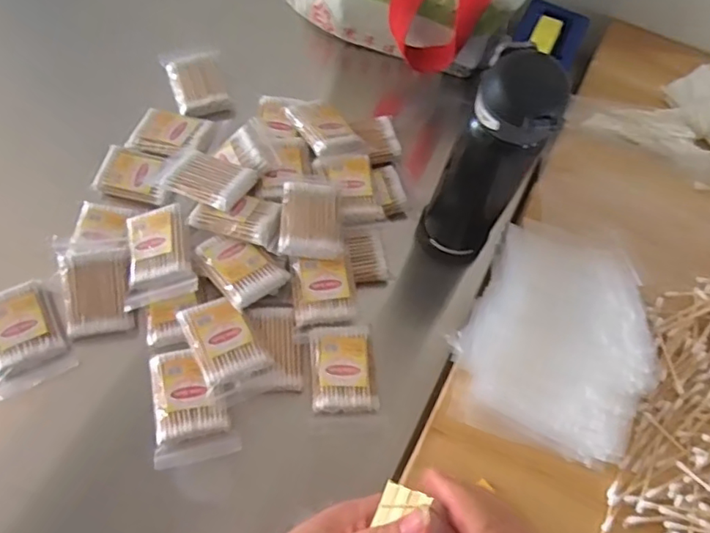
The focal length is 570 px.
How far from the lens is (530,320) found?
0.46 meters

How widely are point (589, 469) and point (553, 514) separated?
0.137 ft

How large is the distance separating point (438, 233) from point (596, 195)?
0.486 ft

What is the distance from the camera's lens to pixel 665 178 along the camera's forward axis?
55.2 centimetres

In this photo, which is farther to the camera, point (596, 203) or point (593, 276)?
point (596, 203)

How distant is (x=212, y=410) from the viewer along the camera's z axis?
45.4cm

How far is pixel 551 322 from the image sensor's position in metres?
0.46

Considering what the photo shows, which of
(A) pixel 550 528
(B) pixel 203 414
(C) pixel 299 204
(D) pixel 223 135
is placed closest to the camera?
(A) pixel 550 528

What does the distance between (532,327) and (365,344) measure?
139 mm

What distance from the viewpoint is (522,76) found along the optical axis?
1.286ft

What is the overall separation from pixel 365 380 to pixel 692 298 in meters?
0.28

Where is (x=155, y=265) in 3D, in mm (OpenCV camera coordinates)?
(-176, -1, 492)

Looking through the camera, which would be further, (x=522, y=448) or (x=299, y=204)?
(x=299, y=204)

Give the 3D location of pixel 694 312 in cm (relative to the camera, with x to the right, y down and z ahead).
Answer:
(28.3, 3.9, 48.6)

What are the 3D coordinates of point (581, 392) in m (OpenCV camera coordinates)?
(0.169, 0.094, 0.431)

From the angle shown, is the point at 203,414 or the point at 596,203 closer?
the point at 203,414

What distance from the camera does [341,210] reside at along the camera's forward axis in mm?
531

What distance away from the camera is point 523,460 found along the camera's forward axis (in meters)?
0.43

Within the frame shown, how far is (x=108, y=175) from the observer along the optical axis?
54.0 centimetres

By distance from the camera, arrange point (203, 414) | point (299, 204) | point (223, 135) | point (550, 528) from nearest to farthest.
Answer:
1. point (550, 528)
2. point (203, 414)
3. point (299, 204)
4. point (223, 135)

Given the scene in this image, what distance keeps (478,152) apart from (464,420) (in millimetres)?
205

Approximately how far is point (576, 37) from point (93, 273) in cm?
52.5

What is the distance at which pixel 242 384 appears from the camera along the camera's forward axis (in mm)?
468
